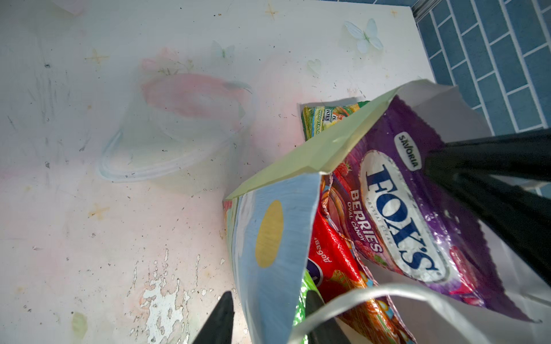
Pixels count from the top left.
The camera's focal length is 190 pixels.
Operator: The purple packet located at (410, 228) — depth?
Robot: 103 mm.
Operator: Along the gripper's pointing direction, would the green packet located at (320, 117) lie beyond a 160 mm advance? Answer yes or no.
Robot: Yes.
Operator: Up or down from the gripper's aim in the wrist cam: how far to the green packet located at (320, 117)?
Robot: Up 31 mm.
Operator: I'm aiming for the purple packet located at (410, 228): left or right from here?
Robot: Right.
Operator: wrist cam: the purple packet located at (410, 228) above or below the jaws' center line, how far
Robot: Up 22 mm.
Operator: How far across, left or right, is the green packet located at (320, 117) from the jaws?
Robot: Right 93 mm.
